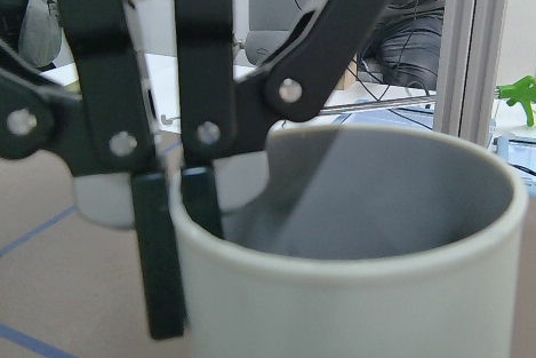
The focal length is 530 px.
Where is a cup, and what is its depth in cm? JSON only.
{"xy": [366, 272], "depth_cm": 9.0}
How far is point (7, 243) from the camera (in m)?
0.55
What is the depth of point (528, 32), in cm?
233.9
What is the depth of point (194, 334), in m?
0.11
